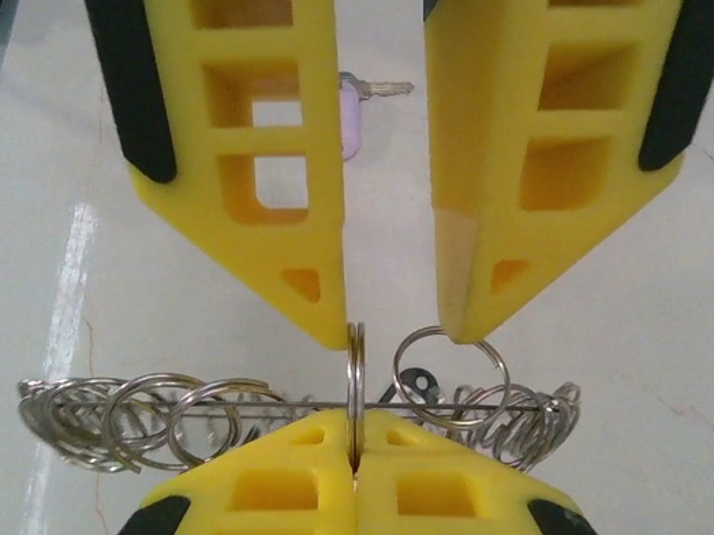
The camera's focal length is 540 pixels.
Q1. How much is the distance from the spot at (291,373) to the table at (680,369)? Use a full sentence.
A1. distance from the spot at (291,373) to the table at (680,369) is roughly 19.7 centimeters

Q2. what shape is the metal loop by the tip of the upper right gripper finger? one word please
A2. round

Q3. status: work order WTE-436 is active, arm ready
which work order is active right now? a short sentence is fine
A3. the active work order is WTE-436.

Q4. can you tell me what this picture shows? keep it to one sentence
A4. yellow and black gripper fingers are working with metal rings above a pale surface, with many more rings on a thin rod and a key with a light purple part lying further back.

Q5. Answer this for the image: the spot at (322,64) closer to the camera than the spot at (97,498)?
A5. yes

Q6. How far does the camera sit from the spot at (460,236)? Use a full sentence.
A6. The spot at (460,236) sits 7.9 centimeters from the camera.

